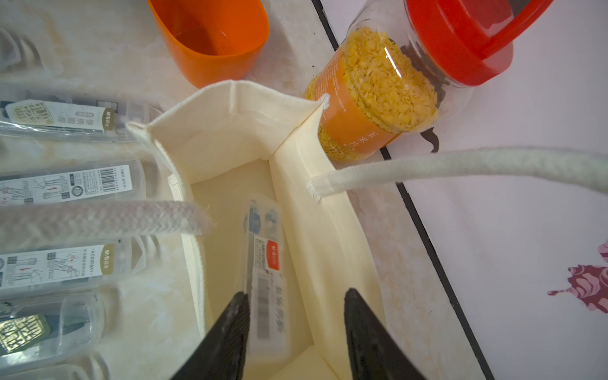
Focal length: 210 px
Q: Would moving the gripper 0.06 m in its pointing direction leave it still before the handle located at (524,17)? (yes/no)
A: yes
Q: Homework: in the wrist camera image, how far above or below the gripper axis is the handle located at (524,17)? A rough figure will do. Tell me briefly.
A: 0.12 m up in the tool frame.
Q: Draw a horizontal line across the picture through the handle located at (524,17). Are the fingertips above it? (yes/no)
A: No.
